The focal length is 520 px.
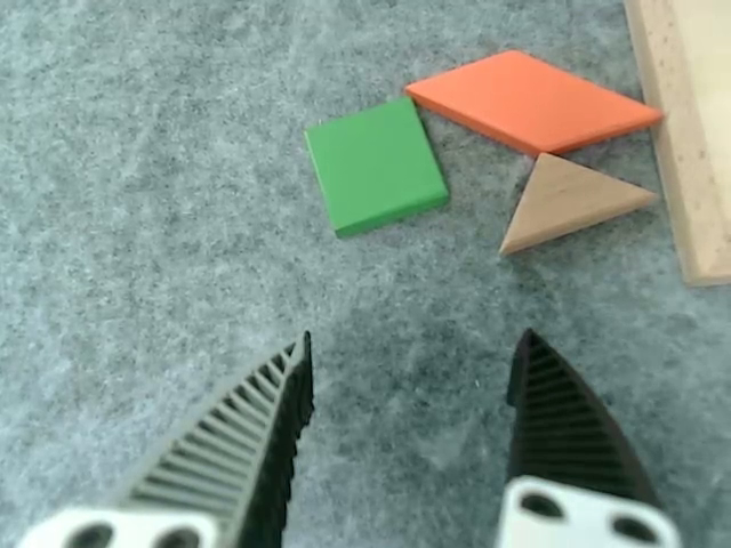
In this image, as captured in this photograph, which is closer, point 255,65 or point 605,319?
point 605,319

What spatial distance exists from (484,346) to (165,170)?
0.105 meters

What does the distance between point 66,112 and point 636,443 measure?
185 mm

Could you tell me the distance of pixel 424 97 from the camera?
15.0cm

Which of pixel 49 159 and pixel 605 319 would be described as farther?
pixel 49 159

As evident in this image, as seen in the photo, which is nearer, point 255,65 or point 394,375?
point 394,375

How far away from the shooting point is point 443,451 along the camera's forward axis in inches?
5.17

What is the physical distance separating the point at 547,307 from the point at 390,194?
2.02 inches

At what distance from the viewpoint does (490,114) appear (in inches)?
5.76

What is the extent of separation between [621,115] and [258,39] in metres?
0.109

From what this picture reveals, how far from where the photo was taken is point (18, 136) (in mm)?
160

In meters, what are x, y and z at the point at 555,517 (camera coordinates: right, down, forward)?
(0.029, 0.036, 0.075)

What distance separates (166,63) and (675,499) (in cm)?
18.4

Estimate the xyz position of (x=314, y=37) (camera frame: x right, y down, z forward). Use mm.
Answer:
(-12, -71, 160)

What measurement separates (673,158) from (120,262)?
155 mm

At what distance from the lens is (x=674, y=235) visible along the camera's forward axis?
138 mm

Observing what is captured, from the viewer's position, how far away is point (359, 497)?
0.131 metres

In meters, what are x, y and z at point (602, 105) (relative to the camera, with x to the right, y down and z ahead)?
(0.069, -0.045, 0.145)

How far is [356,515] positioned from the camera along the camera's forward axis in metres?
0.130

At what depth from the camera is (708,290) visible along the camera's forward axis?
0.441ft

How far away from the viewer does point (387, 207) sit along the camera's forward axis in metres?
0.141
